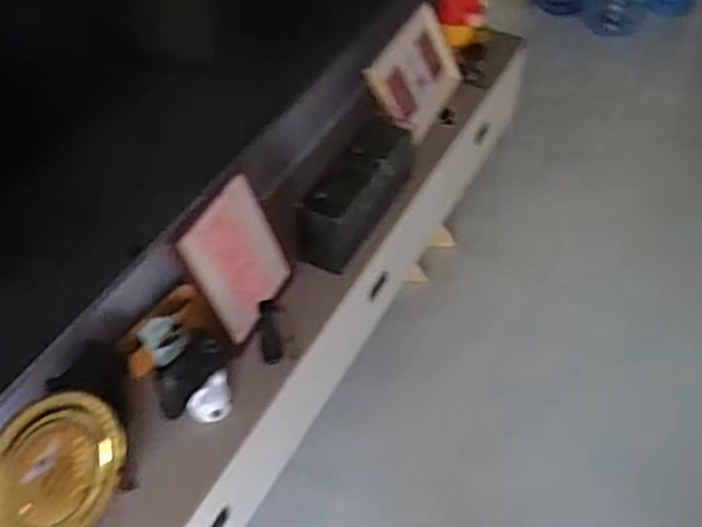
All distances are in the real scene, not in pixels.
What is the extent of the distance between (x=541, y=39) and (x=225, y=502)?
6.321 feet

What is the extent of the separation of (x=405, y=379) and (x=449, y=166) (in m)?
0.518

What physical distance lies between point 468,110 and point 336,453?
2.917 ft

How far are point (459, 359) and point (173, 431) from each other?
2.628ft

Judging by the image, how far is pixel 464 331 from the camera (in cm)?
184.0

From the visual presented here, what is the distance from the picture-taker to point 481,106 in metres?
1.895

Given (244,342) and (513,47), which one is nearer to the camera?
(244,342)

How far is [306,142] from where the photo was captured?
1719 millimetres

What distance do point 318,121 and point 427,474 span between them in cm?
84.1

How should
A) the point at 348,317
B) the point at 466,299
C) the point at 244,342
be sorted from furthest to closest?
1. the point at 466,299
2. the point at 348,317
3. the point at 244,342

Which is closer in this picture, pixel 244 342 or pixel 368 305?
pixel 244 342

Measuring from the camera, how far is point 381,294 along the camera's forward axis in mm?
1629

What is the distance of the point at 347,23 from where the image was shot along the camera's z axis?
5.642 feet

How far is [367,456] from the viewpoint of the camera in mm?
1681

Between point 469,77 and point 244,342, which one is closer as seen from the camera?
point 244,342

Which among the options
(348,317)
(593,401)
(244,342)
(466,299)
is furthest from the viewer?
(466,299)

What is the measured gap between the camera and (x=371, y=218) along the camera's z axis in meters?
1.512

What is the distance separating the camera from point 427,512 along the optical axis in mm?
1628

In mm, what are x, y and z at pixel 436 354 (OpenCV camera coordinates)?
(207, 218, 1804)

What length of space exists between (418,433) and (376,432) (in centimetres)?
9.8

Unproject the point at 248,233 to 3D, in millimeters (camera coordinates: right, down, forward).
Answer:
(-183, -54, 1320)

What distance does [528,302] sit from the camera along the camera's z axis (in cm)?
186.5

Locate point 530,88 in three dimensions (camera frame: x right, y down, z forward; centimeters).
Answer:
(61.3, -59.7, 250.7)
